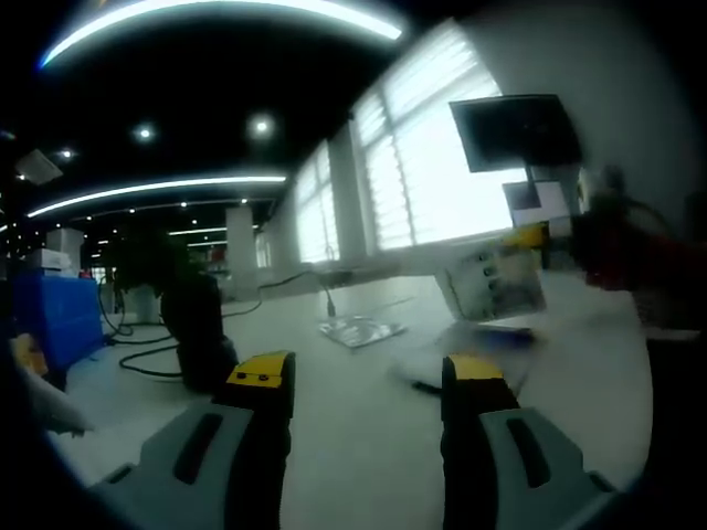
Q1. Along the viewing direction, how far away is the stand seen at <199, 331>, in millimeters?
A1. It's roughly 242 millimeters from the lens.

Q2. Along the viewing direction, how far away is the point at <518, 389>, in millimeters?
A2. It's roughly 177 millimeters from the lens.

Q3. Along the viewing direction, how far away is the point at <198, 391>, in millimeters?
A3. It's roughly 233 millimeters from the lens.

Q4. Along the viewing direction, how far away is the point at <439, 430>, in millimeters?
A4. It's roughly 160 millimeters from the lens.

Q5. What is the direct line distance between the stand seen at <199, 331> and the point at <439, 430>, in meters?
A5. ~0.295 meters

